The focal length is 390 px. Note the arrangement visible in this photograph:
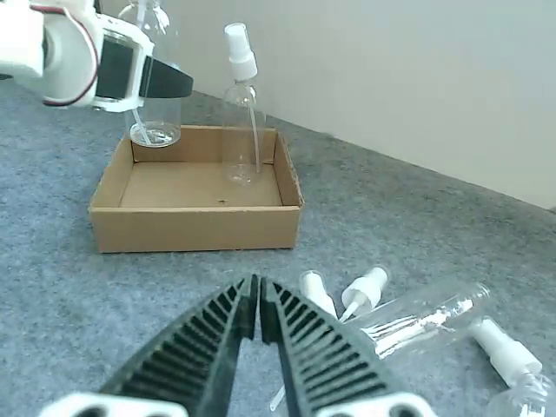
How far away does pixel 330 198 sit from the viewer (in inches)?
15.63

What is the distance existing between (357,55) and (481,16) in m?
0.133

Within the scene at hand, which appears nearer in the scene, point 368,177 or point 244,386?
point 244,386

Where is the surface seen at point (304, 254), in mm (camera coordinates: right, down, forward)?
(13, 38, 321)

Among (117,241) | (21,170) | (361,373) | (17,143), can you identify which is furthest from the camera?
(17,143)

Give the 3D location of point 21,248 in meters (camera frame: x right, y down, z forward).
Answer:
(-0.204, 0.031, 0.300)

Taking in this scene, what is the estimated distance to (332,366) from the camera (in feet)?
0.288

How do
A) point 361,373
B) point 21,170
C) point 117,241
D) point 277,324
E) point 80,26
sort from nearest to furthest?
point 361,373
point 277,324
point 80,26
point 117,241
point 21,170

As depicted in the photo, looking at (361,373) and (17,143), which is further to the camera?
(17,143)

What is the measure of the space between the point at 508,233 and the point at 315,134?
26.1cm

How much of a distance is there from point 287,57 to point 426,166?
0.225m

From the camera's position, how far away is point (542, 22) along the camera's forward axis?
1.140 ft

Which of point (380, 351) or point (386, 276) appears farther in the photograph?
point (386, 276)

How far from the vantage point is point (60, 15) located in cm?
18.5

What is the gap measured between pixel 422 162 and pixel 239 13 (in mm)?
307

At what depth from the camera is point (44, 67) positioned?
0.190 meters

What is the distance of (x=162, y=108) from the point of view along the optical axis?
279 millimetres

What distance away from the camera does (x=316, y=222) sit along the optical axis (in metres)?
0.360

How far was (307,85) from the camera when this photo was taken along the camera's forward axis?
511 mm

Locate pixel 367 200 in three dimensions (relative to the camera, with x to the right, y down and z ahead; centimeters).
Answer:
(8.1, -0.9, 39.9)

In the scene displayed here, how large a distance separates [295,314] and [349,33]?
0.418m

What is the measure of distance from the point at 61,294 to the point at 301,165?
27.2 cm

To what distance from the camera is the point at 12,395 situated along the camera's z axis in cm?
20.7
